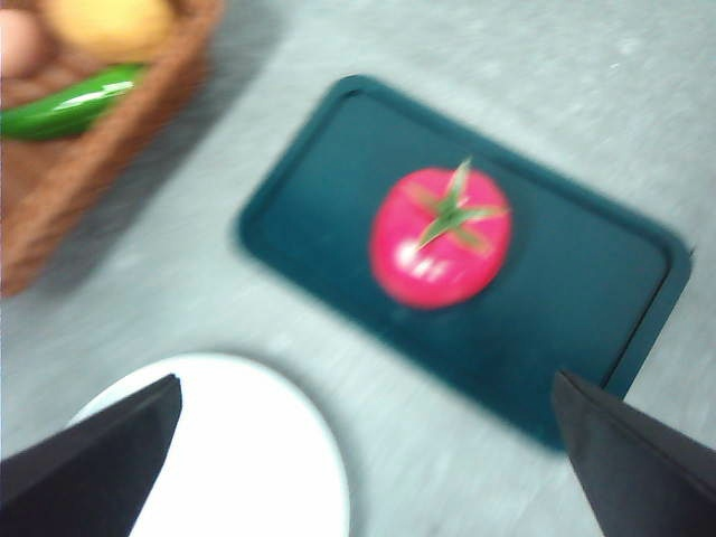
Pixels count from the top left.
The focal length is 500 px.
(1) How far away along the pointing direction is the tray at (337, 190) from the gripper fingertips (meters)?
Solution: Approximately 0.242 m
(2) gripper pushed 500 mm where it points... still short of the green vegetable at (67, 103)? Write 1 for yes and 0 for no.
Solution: 0
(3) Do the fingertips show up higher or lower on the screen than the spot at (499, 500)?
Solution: Higher
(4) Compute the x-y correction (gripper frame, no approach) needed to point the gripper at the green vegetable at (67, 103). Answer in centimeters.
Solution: 20.2 cm left, then 5.2 cm up
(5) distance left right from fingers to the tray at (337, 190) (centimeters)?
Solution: 2.1 cm left
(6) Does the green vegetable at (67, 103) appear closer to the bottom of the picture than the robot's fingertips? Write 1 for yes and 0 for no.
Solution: 0
